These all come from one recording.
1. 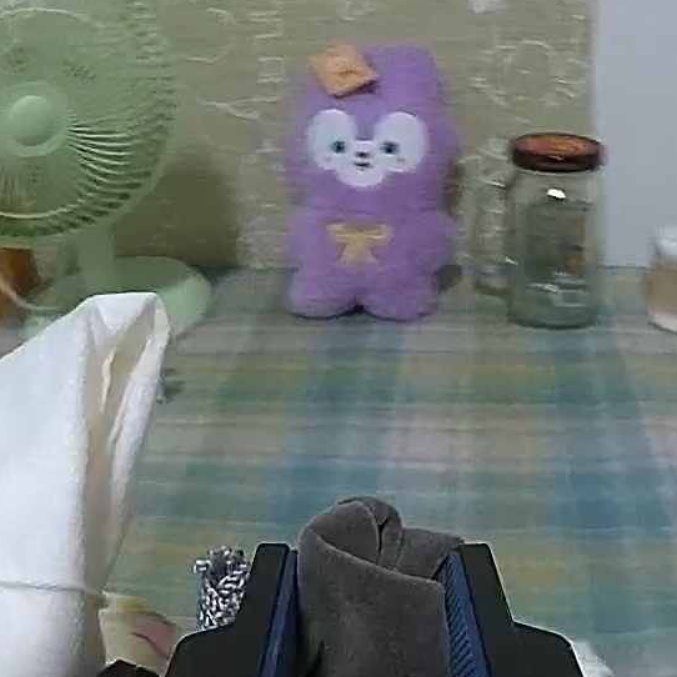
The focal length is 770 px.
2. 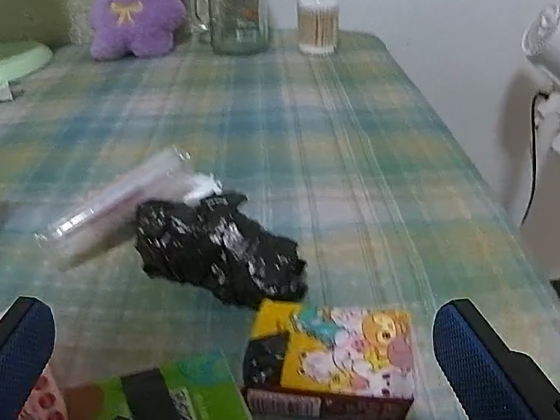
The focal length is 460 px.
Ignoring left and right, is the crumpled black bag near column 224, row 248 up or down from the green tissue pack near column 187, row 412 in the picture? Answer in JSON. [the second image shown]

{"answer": "up"}

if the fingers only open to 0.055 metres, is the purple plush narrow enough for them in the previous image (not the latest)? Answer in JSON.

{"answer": false}

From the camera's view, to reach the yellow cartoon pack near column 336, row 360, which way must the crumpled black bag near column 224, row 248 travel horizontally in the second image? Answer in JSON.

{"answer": "right"}

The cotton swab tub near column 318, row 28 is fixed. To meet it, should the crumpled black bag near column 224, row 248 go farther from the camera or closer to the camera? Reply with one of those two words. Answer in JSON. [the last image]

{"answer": "farther"}

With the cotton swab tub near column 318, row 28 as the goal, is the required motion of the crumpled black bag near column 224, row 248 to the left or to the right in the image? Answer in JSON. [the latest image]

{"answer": "right"}

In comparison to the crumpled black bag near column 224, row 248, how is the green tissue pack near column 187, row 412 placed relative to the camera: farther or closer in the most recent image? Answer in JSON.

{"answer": "closer"}

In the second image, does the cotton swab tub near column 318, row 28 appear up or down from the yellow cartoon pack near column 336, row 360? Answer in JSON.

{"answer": "up"}

